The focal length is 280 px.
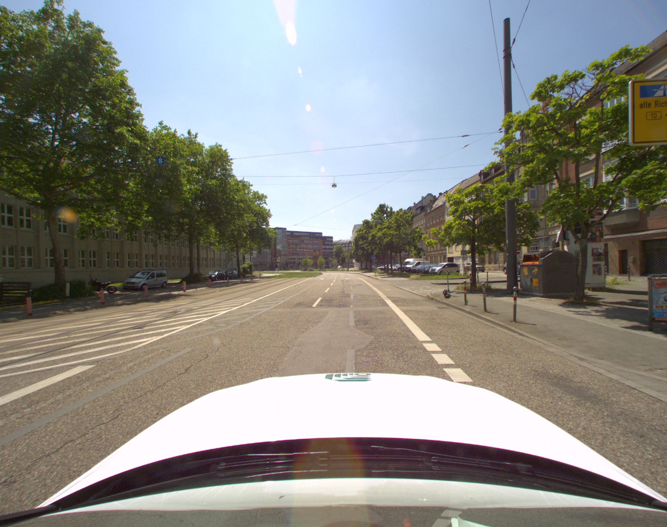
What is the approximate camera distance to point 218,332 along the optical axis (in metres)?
6.65

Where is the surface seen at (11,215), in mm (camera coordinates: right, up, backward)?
(-27765, 4074, -25486)

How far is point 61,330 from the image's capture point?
7.70 m

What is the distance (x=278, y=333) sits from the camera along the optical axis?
646 cm

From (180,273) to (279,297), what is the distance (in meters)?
42.9

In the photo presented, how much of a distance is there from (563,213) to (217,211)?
30.3m

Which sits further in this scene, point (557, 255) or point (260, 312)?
point (557, 255)

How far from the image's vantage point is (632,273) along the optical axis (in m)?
22.2

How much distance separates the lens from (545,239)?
71.2ft

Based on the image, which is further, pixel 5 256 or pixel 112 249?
pixel 112 249

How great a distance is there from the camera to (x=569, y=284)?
10.4 m

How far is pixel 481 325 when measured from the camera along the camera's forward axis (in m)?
6.92

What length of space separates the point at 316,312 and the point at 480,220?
9.99 meters

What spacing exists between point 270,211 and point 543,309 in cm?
5304

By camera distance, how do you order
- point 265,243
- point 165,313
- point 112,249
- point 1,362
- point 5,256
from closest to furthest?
point 1,362 → point 165,313 → point 5,256 → point 112,249 → point 265,243

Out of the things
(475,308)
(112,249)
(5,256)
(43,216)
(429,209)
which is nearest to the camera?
(475,308)

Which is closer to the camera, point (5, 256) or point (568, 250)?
point (568, 250)

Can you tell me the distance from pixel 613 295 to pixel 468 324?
288 inches

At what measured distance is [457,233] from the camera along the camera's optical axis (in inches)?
538

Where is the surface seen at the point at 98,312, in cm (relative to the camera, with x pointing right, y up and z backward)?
(-883, -184, -1095)

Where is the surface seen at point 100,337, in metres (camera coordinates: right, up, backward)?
(-5.28, -1.68, -6.62)

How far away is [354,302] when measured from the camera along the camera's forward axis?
38.1 ft

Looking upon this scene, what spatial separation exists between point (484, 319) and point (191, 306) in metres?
10.7
